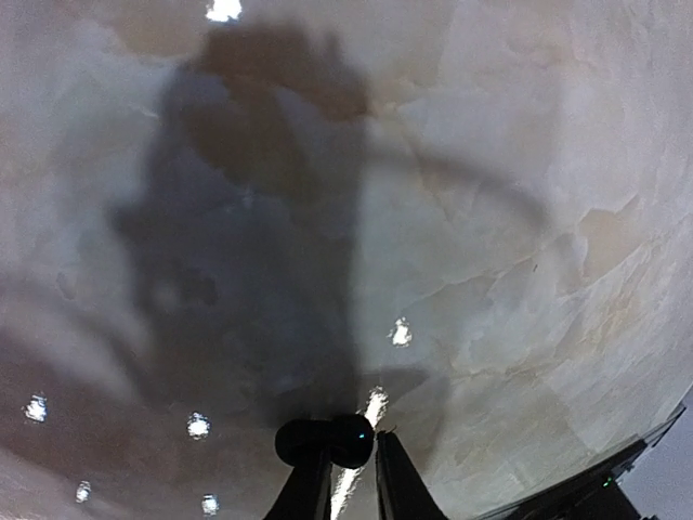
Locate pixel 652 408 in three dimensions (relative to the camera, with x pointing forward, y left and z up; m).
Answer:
(0.228, -0.267, -0.132)

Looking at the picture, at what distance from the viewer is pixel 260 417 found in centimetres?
9.4

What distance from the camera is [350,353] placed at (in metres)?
0.091

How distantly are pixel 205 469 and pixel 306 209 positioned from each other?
91 millimetres

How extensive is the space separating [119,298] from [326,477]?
0.065 meters

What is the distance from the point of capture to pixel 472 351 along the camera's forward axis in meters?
0.104

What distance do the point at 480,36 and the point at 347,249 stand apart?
0.053 metres

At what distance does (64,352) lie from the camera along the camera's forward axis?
0.069 meters

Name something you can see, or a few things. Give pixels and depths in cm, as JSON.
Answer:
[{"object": "round earbud", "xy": [323, 440], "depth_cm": 9.0}]

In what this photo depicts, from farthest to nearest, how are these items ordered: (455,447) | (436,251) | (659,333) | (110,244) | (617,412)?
(617,412) > (659,333) > (455,447) > (436,251) > (110,244)

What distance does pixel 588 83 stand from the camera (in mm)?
74

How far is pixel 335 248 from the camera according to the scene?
0.250 feet

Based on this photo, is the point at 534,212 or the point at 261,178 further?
the point at 534,212

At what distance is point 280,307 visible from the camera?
0.259 feet

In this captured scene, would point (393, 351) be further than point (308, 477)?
Yes

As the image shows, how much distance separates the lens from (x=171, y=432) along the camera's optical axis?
0.290 feet

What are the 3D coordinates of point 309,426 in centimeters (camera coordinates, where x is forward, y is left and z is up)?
(9.5, 1.1, -4.6)

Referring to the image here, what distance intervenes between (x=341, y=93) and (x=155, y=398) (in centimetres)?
8.4
